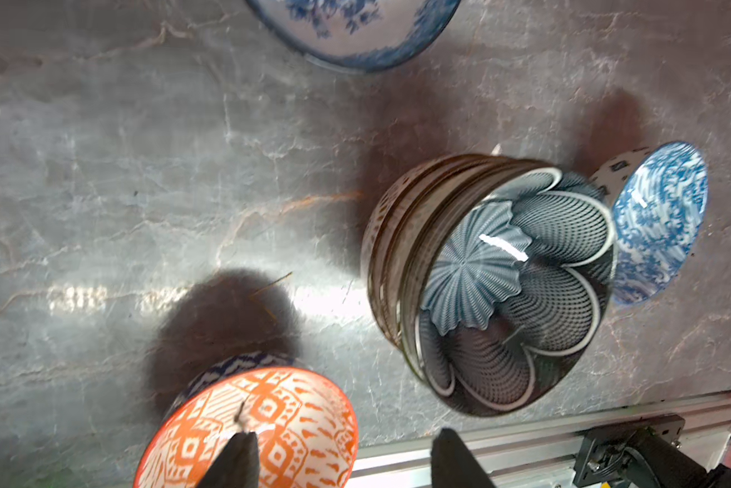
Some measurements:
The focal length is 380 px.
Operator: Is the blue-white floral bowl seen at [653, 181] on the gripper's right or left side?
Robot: Right, no doubt.
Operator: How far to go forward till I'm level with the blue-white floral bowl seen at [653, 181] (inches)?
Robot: That'd be 9 inches.
